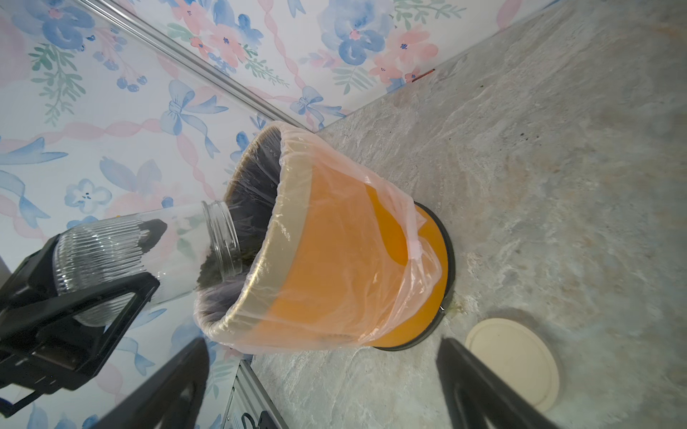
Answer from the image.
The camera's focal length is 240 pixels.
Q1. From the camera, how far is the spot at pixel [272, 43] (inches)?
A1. about 22 in

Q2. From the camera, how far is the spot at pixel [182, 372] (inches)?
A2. about 3 in

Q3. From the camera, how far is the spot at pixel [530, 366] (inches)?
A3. about 9 in

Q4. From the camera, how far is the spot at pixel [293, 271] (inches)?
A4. about 8 in

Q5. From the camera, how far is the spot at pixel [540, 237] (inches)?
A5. about 10 in

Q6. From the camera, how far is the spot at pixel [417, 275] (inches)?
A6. about 10 in

